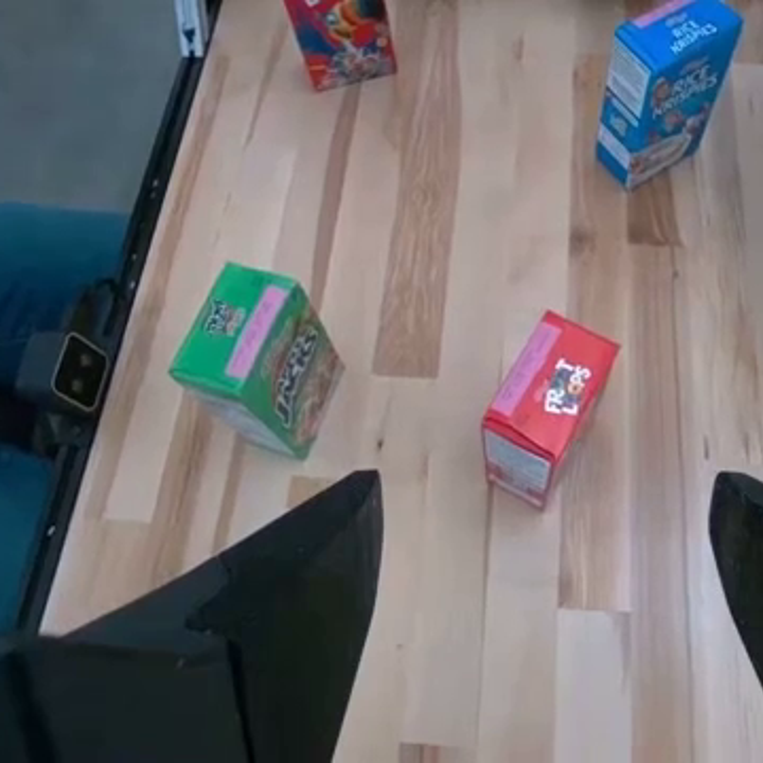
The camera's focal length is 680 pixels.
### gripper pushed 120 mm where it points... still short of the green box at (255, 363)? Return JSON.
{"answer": true}

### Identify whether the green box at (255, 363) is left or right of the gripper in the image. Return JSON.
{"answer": "left"}

